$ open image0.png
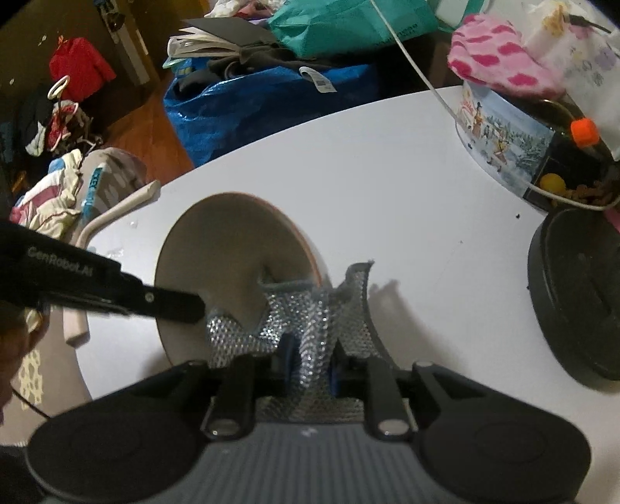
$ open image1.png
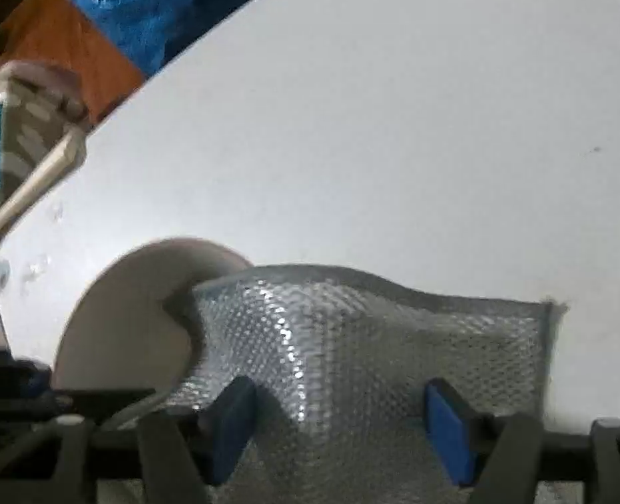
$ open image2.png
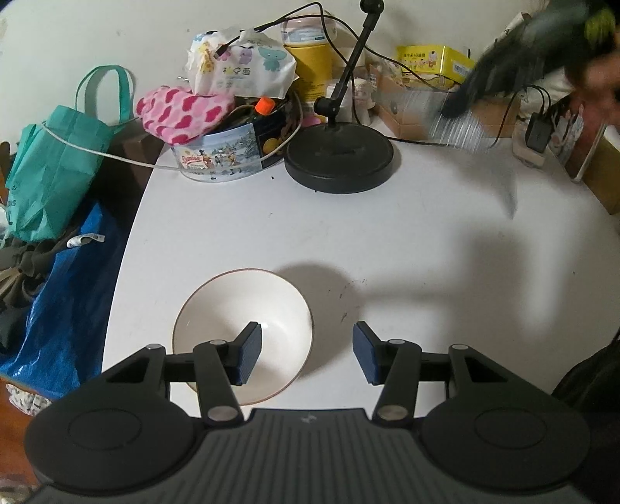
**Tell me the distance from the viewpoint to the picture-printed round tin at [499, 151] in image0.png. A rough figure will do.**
I'd estimate 8 inches.

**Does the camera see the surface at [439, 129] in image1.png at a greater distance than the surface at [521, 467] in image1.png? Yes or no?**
yes

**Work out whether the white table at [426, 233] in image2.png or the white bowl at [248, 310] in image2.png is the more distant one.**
The white table is farther.

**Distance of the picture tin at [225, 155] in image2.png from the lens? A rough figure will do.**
Around 15 inches.

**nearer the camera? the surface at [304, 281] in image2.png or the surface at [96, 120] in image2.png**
The surface at [304, 281] in image2.png is closest.

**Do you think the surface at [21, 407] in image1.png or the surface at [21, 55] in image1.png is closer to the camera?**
The surface at [21, 407] in image1.png is closest.

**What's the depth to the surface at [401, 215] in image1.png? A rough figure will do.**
8 inches from the camera.

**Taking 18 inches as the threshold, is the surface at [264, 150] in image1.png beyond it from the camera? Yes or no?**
no

